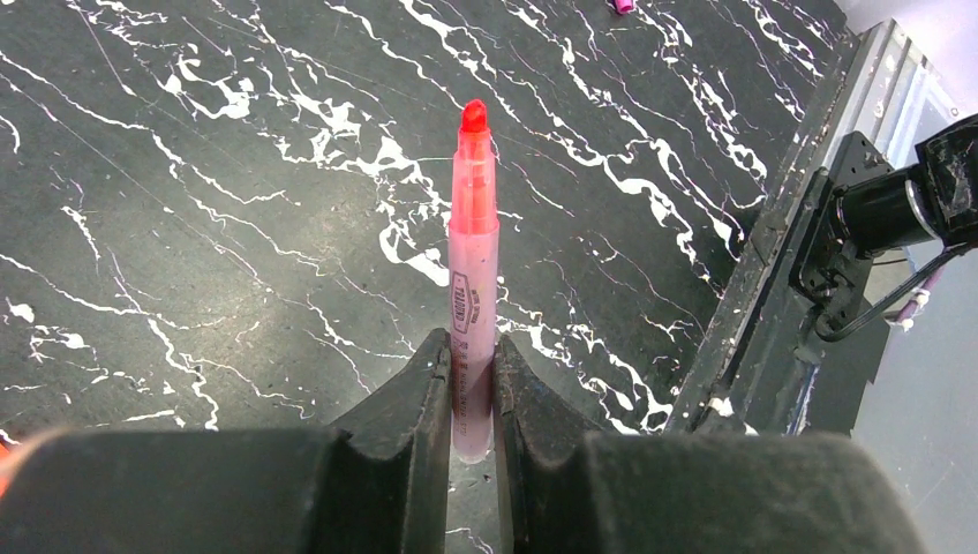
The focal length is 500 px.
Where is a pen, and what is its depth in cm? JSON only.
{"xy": [473, 224], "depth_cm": 10.3}
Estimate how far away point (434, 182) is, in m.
0.293
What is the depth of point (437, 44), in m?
0.316
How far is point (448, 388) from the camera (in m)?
0.112
